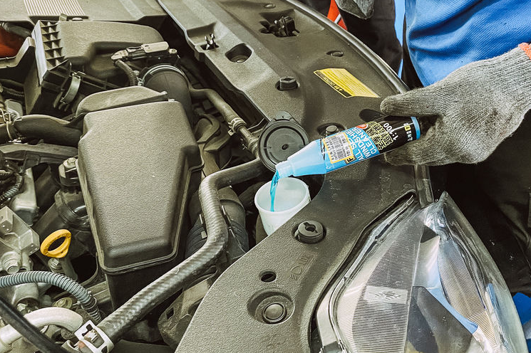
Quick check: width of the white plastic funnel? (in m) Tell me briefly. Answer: The white plastic funnel is approximately 0.064m in width.
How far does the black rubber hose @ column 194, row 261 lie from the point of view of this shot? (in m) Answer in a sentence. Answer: Measured from the camera, the black rubber hose @ column 194, row 261 is 0.503m away.
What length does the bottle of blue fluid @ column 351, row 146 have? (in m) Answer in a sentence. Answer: The object referred to as the bottle of blue fluid @ column 351, row 146 is roughly 0.156m long.
